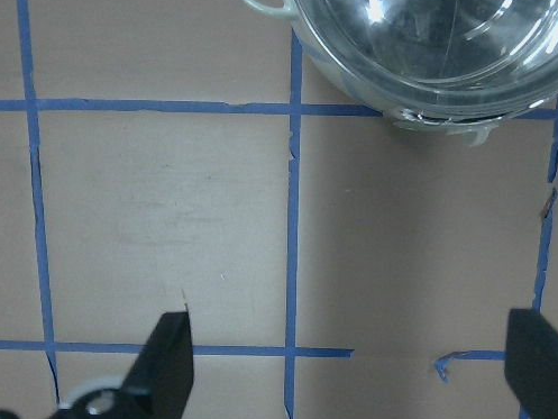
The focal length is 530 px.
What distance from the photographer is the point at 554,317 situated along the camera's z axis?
490 mm

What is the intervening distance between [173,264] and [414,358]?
25.0 centimetres

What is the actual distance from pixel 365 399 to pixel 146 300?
0.235 m

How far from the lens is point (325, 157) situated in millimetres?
473

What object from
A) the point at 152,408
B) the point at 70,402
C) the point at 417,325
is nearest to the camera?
the point at 152,408

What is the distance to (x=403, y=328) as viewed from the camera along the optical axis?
50.2 centimetres

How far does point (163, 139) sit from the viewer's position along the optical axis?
1.572 feet

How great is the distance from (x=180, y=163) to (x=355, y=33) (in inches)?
7.68

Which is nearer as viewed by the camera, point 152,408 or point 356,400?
point 152,408

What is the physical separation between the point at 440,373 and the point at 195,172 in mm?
305

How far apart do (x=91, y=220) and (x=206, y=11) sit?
0.217 meters

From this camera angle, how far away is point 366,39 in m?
0.397

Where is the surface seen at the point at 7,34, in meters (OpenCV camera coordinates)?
(-0.237, -0.153, 0.468)

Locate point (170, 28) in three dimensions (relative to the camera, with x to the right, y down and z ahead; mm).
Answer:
(-94, -157, 458)

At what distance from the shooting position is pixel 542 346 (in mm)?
119

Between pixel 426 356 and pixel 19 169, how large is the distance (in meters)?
0.420

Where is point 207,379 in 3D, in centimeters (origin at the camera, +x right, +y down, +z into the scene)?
(-7.0, 16.7, 52.8)

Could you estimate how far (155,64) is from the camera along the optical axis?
1.527 ft

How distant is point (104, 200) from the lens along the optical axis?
1.624 feet

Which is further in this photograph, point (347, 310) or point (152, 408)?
point (347, 310)

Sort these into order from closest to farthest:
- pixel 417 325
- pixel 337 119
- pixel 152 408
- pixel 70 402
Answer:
pixel 152 408 < pixel 337 119 < pixel 417 325 < pixel 70 402

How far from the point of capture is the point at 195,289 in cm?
50.8

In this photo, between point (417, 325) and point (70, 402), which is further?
point (70, 402)
